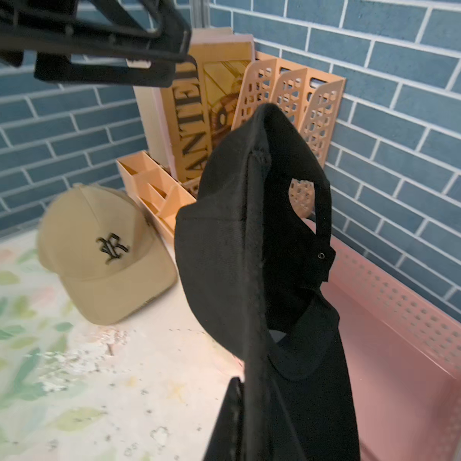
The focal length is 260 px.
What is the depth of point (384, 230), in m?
0.525
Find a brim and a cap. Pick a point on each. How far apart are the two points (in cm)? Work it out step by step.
Brim: at (107, 298), depth ~ 42.8 cm
Cap: at (99, 244), depth ~ 43.0 cm
Difference across the image ~ 8.5 cm
Depth difference = 43.0 - 42.8 = 0.2 cm
Distance = sqrt(difference across the image**2 + depth difference**2) = sqrt(8.5**2 + 0.2**2) = 8.5 cm
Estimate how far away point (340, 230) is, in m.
0.606
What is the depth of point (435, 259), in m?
0.468
